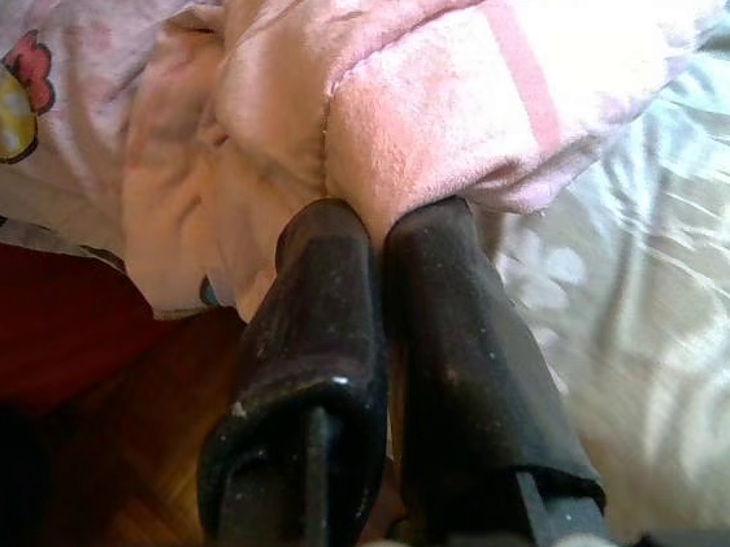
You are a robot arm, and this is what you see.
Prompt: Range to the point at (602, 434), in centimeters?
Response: 28.4 cm

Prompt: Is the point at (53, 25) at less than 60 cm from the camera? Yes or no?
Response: yes

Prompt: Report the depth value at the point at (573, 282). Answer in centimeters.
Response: 29.6 cm

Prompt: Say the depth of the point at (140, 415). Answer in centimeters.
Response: 80.3 cm

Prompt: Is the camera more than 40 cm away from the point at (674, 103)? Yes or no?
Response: no

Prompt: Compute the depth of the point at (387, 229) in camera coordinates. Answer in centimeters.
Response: 7.1 cm

